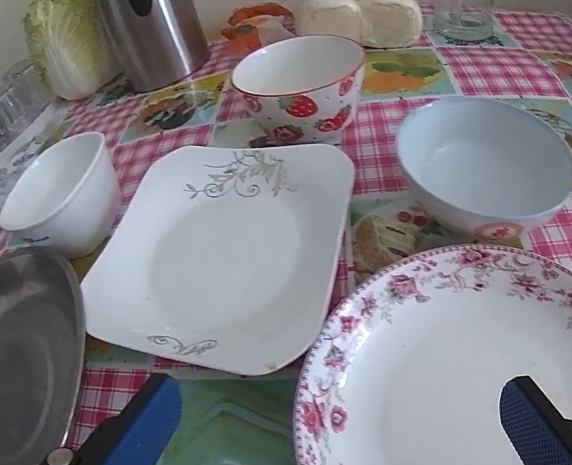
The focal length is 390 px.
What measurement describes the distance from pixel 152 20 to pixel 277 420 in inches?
18.33

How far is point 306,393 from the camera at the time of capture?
6.36 inches

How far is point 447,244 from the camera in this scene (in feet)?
0.754

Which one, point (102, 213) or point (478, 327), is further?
point (102, 213)

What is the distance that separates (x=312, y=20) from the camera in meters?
0.390

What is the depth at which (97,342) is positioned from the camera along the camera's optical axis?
0.241m

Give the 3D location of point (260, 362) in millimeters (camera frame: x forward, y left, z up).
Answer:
(177, 13, -62)

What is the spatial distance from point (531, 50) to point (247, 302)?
1.485 feet

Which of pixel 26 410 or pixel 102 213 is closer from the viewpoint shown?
pixel 26 410

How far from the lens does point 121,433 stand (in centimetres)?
7.5

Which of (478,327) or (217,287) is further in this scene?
(217,287)

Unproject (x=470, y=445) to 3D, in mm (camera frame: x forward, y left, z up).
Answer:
(147, -86, -102)

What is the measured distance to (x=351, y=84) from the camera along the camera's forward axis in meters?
0.275

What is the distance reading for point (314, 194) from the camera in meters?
0.258

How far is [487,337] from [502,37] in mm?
435

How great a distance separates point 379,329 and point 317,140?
6.92 inches

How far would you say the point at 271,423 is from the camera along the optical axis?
0.183 m

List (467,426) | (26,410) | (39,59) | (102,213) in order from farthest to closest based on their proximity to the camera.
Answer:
(39,59), (102,213), (26,410), (467,426)

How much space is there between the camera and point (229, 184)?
29.4cm

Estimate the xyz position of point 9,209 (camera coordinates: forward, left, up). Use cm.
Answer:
(28.1, 25.2, 2.7)

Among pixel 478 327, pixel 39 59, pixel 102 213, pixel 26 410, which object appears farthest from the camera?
pixel 39 59

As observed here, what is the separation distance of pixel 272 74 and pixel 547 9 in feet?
1.805

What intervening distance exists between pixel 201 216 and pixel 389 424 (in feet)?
0.637
